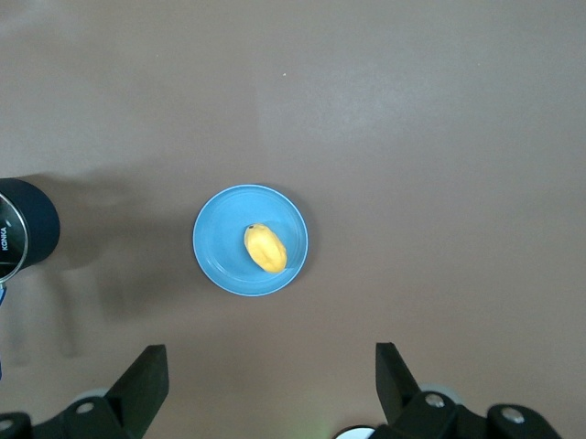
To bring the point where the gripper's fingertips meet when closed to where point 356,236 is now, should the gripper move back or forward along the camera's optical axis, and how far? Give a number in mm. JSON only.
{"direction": "forward", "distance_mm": 463}

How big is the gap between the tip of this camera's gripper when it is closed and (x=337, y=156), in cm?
47.6

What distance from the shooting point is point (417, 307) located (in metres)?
0.650

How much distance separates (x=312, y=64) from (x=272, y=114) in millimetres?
103

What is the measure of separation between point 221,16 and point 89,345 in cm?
64.3

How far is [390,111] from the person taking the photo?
58.5 cm

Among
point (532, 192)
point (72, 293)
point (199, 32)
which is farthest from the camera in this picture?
point (72, 293)

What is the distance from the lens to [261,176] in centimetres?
60.9

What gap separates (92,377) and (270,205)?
0.497 metres

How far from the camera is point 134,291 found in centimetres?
65.5

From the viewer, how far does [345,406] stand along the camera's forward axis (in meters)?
0.693

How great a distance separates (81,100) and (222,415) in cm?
63.9

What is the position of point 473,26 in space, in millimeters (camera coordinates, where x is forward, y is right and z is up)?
(558, 284, 311)

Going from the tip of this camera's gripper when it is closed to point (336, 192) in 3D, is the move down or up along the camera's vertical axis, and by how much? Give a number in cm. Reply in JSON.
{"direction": "up", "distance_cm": 10.9}

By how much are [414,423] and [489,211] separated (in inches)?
23.96

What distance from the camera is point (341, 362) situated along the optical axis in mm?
675

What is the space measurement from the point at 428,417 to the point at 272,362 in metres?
0.625

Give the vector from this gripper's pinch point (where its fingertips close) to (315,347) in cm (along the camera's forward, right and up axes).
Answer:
(50.5, 4.9, -17.9)

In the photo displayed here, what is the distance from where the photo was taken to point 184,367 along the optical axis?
2.240ft

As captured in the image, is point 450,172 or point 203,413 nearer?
point 450,172

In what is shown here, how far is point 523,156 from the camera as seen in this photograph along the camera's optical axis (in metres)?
0.595

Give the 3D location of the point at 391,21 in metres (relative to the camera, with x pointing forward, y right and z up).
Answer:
(0.559, 0.153, 0.318)

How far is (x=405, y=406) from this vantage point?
11.1 centimetres

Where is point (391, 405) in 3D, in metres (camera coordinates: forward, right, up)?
(0.123, 0.034, -0.065)

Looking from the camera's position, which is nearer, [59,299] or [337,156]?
[337,156]

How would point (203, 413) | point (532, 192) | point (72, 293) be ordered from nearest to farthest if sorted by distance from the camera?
point (532, 192)
point (72, 293)
point (203, 413)

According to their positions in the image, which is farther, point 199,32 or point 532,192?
point 532,192
